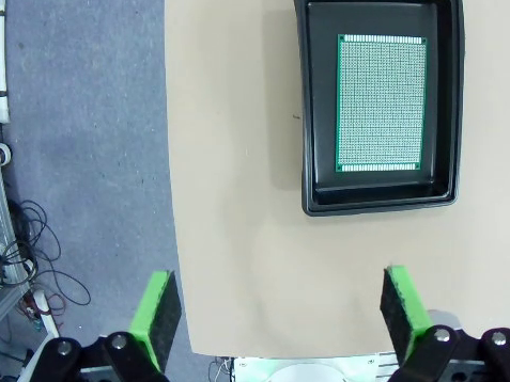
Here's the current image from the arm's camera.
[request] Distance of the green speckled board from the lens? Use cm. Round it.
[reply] 32 centimeters
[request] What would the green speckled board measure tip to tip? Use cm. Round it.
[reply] 12 centimeters
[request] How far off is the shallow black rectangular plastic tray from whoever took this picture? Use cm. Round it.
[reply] 29 centimeters
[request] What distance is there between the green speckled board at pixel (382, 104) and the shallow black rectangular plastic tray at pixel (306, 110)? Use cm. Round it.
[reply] 8 centimeters
